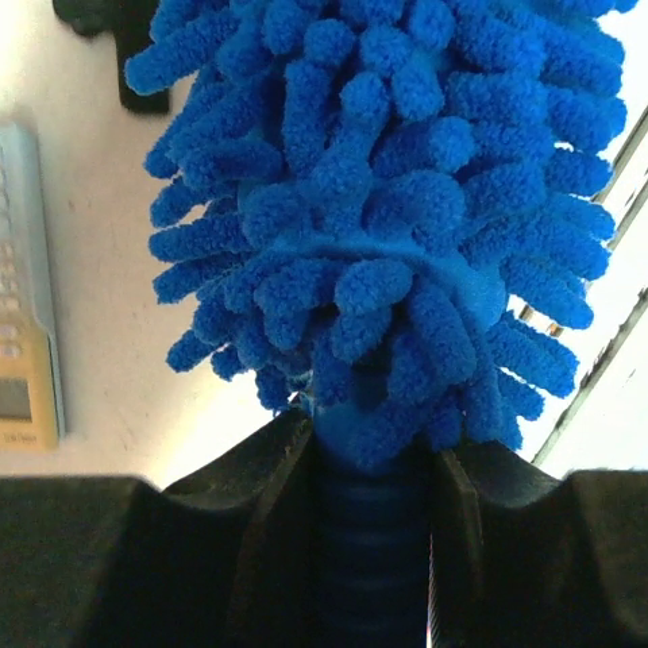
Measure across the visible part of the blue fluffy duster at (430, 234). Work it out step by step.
Actual size ~ 9.5 cm
Edges: (154, 234), (610, 234)
Apparent size = 610 - 154 = 456 px
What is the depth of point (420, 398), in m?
0.094
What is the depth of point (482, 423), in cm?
9.9
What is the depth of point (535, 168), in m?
0.092
